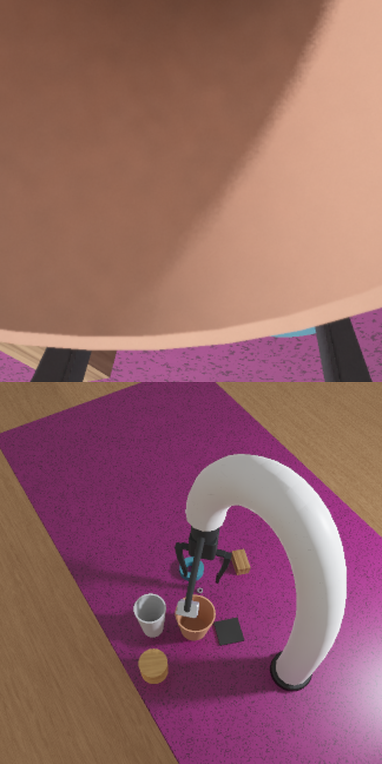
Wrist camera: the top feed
**Question:** Which one's nearer, point <323, 195> or point <114, 56>? Reply in plain English.
**Answer:** Point <323, 195> is closest.

**Question:** What's the straight distance from point <113, 15> over to point <323, 195>? Reply in plain English.
**Answer:** They're about 6.4 centimeters apart.

**Question:** what is distance of point <21, 367> to the camera
Reply in plain English.
**Answer:** It's about 28.2 centimeters away.

**Question:** How far off is point <84, 4> from whoever took this picture? Reply in plain English.
**Answer:** Its depth is about 7.8 centimeters.

